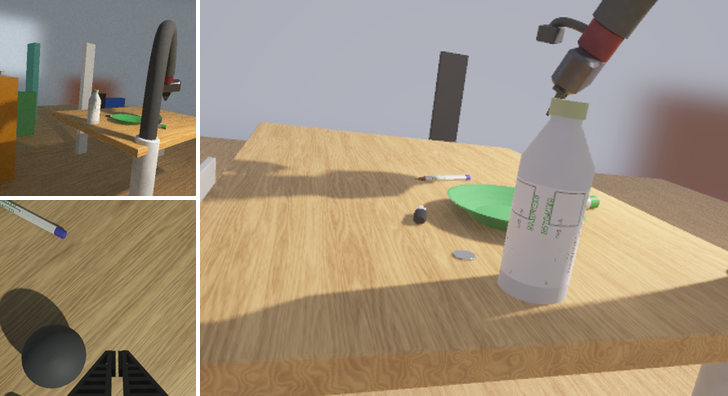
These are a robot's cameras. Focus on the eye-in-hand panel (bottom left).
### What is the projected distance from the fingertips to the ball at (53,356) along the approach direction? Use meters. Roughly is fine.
0.06 m

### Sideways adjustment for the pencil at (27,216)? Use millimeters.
Left by 90 mm

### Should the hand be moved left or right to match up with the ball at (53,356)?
Left

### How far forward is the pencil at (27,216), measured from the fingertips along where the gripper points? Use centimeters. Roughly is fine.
15 cm

